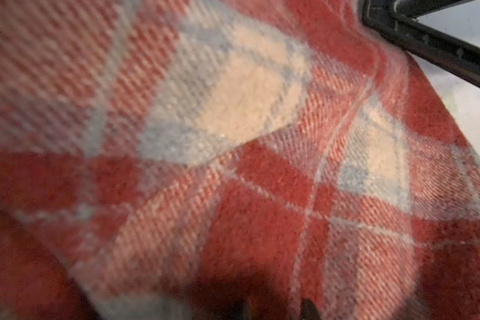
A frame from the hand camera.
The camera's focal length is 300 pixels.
Q1. Which way to the cloth near 150,142 from the tool tip, left or right?
[1] right
[2] left
A1. 2

Q2. What vertical jog, in the gripper frame, puts the fingertips in line with the cloth near 150,142?
[1] down 2.1 in
[2] up 2.1 in
A2. 2

